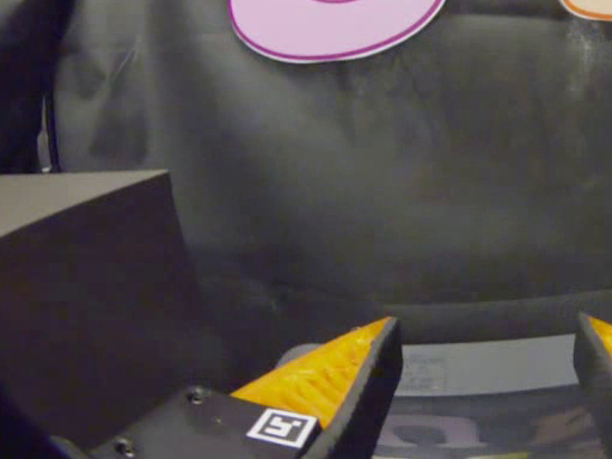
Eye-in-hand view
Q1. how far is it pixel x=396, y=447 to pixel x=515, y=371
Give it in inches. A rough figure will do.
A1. Around 5 in, point to point.

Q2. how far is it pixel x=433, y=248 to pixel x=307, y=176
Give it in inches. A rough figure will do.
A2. Around 7 in, point to point.

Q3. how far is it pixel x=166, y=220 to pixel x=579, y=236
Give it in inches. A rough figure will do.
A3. Around 18 in, point to point.

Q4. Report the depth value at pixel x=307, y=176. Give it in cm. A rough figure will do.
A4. About 46 cm.

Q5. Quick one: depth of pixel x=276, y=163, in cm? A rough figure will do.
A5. About 47 cm from the camera.

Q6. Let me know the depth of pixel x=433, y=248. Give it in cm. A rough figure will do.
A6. About 44 cm from the camera.

